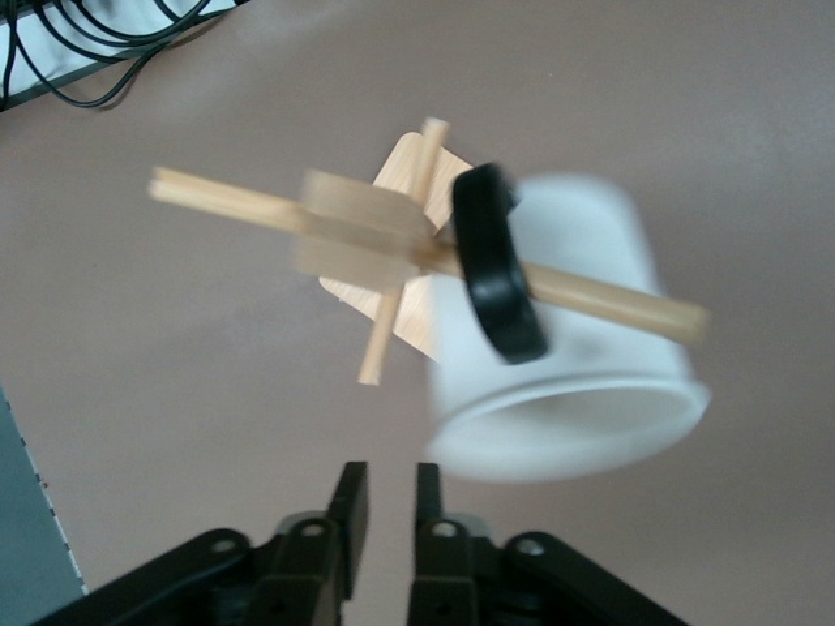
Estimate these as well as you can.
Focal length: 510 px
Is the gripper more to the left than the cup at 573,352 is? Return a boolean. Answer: true
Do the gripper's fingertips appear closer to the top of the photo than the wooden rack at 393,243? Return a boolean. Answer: False.
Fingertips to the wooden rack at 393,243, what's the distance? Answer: The fingertips are 9 cm from the wooden rack at 393,243.
